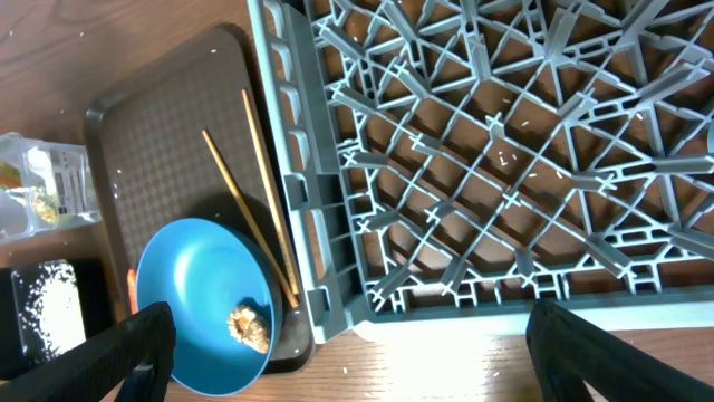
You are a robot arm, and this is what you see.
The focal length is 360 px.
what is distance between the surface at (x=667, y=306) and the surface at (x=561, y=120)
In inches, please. 6.1 inches.
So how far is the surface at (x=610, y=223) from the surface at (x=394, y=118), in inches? 7.9 inches.
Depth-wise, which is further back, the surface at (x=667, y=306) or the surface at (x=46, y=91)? The surface at (x=46, y=91).
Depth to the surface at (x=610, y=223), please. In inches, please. 11.0 inches.
